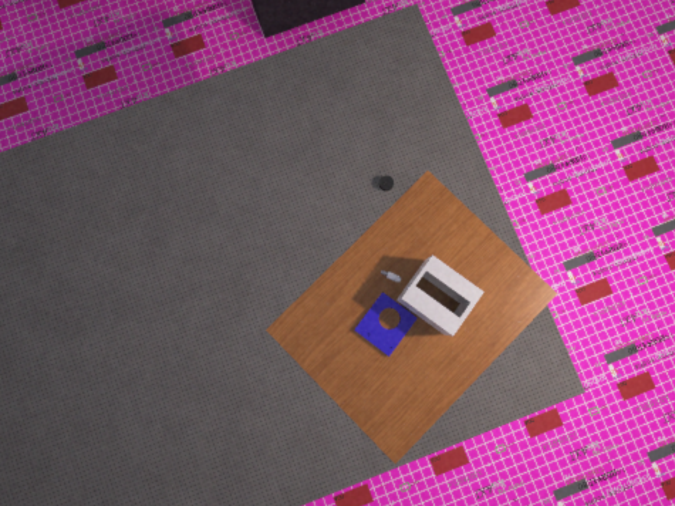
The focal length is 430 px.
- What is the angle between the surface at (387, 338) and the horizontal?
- ~0°
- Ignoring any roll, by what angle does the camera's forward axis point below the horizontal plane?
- ~81°
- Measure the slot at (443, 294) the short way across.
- ~3.6 cm
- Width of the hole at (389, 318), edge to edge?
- ~4.4 cm
